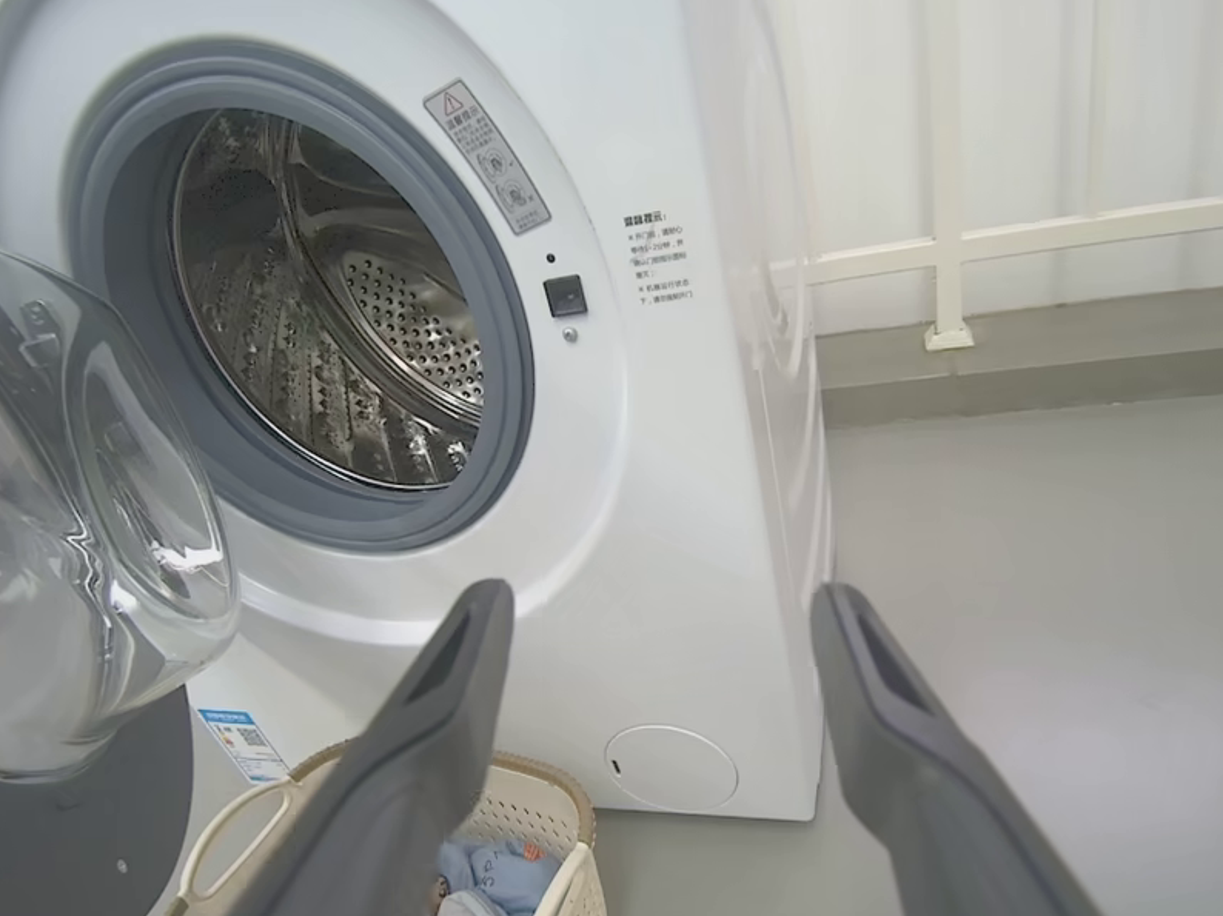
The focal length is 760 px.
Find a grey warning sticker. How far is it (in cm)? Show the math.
Position in the image: (459, 114)
Endpoints: (442, 90), (536, 225)
Size in pixels = √((536 - 442)² + (225 - 90)²) = 165 px
Real size ≈ 8.1 cm
Depth = focal length × real size / size in pixels = 760 × 8.1 / 165 = 37.3 cm
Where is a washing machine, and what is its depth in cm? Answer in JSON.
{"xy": [398, 153], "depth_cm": 40.3}
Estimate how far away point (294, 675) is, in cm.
64.8
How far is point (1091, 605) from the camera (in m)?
0.757
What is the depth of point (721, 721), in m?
0.549
